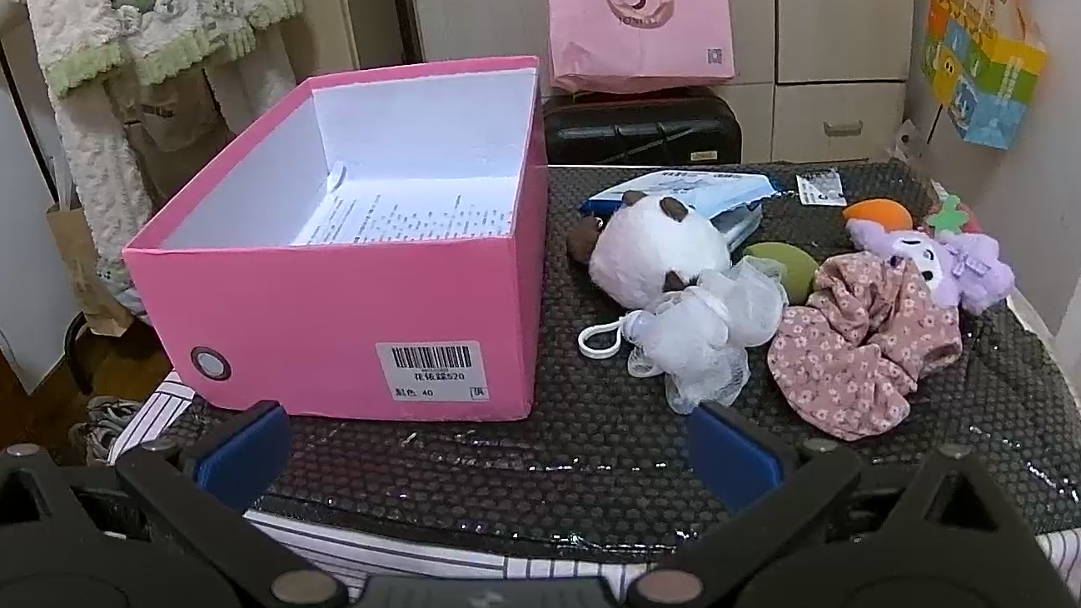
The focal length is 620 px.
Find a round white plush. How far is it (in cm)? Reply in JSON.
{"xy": [643, 241], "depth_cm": 33.1}
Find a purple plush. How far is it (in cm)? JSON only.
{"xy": [963, 268], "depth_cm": 29.1}
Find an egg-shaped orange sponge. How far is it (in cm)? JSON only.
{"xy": [884, 211], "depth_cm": 36.2}
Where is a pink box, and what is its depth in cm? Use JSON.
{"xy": [351, 261], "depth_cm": 25.9}
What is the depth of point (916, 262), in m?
0.31
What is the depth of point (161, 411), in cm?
34.1
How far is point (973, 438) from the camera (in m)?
0.23
